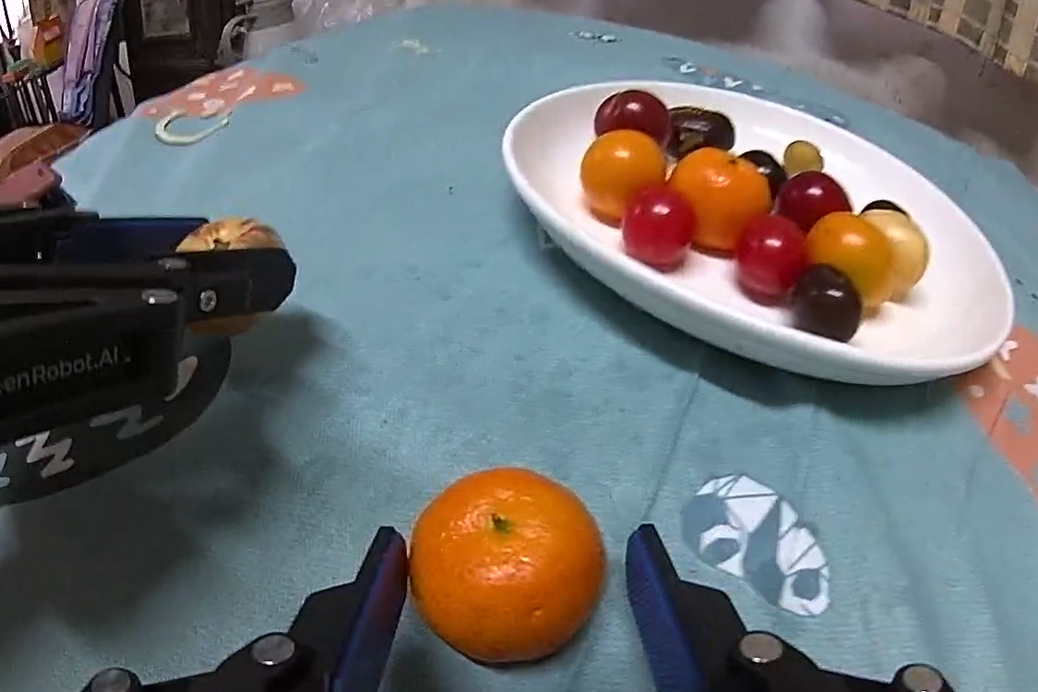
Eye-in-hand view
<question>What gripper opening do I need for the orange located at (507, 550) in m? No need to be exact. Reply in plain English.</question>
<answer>The breadth of the orange located at (507, 550) is about 0.04 m.</answer>
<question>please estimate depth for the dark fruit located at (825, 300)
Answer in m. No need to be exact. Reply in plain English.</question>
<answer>The dark fruit located at (825, 300) has a depth from the camera of 0.17 m.</answer>
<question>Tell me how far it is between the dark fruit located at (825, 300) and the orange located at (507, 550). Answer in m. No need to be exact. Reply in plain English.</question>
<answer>Between the dark fruit located at (825, 300) and the orange located at (507, 550), the distance is 0.14 m.</answer>
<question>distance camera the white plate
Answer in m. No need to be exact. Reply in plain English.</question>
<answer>The white plate has a depth from the camera of 0.19 m.</answer>
